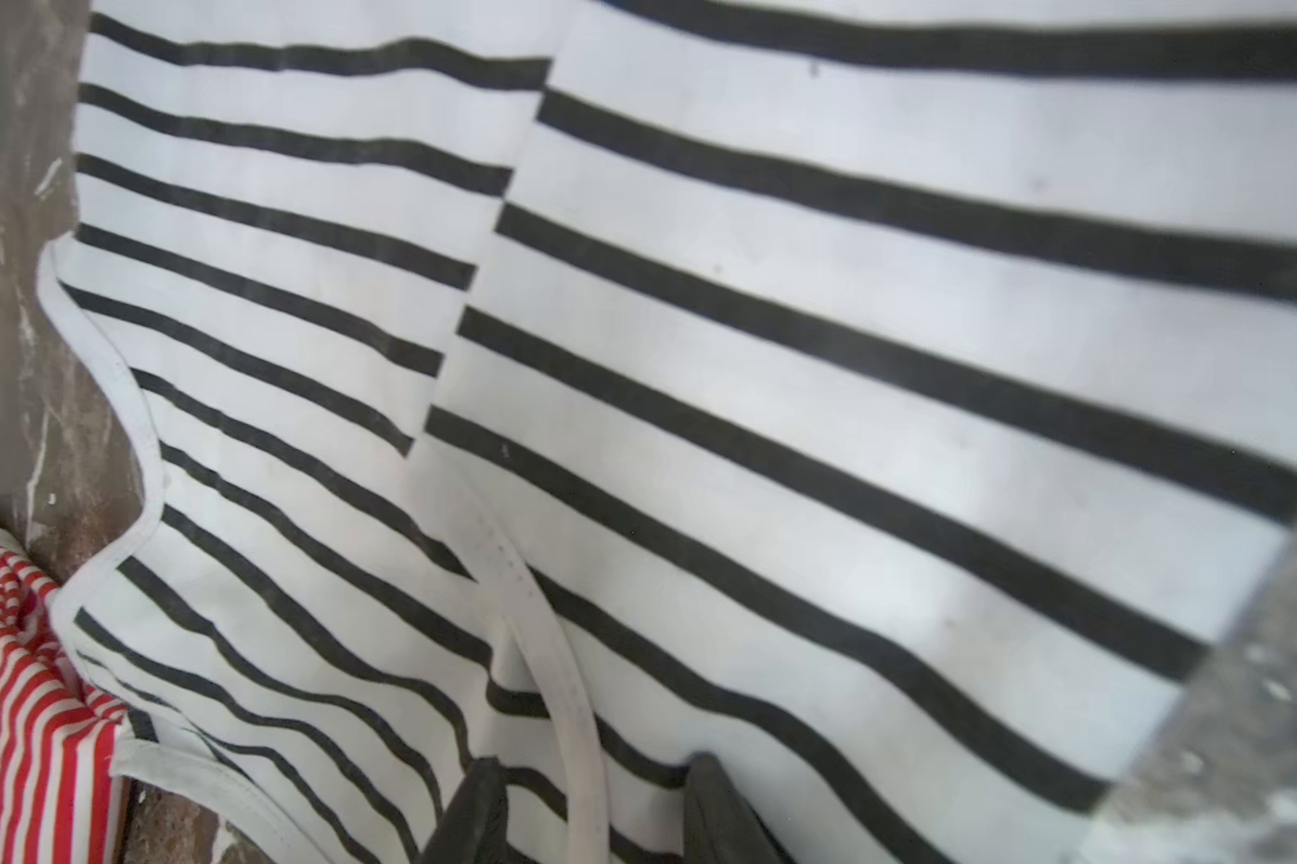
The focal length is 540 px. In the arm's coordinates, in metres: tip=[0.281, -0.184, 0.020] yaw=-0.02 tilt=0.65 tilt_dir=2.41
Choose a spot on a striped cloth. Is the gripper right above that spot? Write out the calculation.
Striped cloth: pixel (10, 803)
Spot straight below the gripper: (618, 761)
Gap right in the image ≈ -0.221 m
Gap up in the image ≈ -0.059 m
Image right, in the arm's axes = (cos(yaw), sin(yaw)) = (cos(-0.02), sin(-0.02)) = (1.000, -0.020)
Image up, in the arm's axes = (-sin(yaw), cos(yaw)) = (0.020, 1.000)
Move = gap right * image right + gap up * image up = -0.221 * (1.000, -0.020) + (-0.059) * (0.020, 1.000) = (-0.222, -0.055) m
New position = tip + move = (0.281, -0.184) + (-0.222, -0.055) = (0.059, -0.239) m
Distance to move = sqrt((-0.222)^2 + (-0.055)^2) = 0.229 m
Lined up (within 0.02 m)? 0.229 >= 0.02, so no
